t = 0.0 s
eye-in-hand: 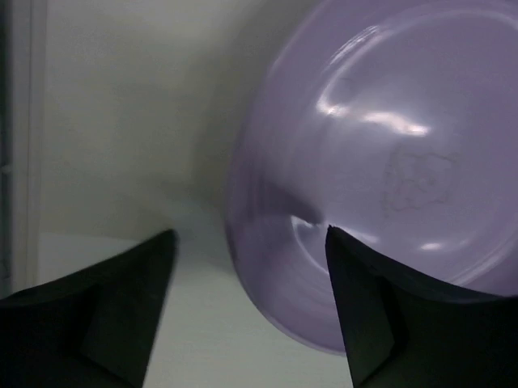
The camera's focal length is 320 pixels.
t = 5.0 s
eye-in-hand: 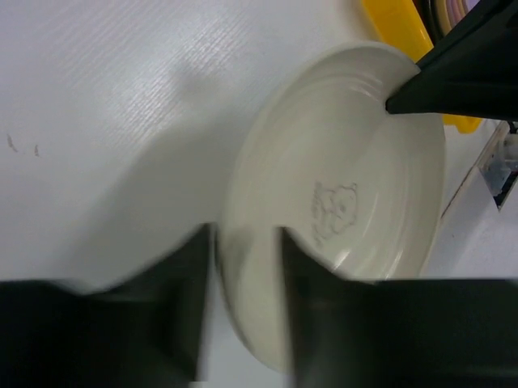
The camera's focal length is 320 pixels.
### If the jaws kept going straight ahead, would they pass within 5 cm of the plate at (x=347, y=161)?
No

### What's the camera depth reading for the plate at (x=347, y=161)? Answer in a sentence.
The plate at (x=347, y=161) sits 21.3 cm from the camera.

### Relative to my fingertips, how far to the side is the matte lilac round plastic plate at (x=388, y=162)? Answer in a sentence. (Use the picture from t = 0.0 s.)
Measured left/right from the fingertips, the matte lilac round plastic plate at (x=388, y=162) sits 6.5 cm to the right.

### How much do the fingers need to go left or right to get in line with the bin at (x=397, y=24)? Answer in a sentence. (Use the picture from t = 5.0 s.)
The off-center distance of the bin at (x=397, y=24) from the gripper centerline is 17.0 cm to the right.

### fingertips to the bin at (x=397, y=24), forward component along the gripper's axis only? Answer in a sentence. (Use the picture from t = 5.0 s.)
Counting only the direction the gripper points, the bin at (x=397, y=24) is ahead of the jaw tips by 31.2 cm.

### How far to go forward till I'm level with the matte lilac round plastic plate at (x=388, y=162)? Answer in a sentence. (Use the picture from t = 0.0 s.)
Moving straight along its axis, the tool tip reaches the level of the matte lilac round plastic plate at (x=388, y=162) after 2.2 cm.

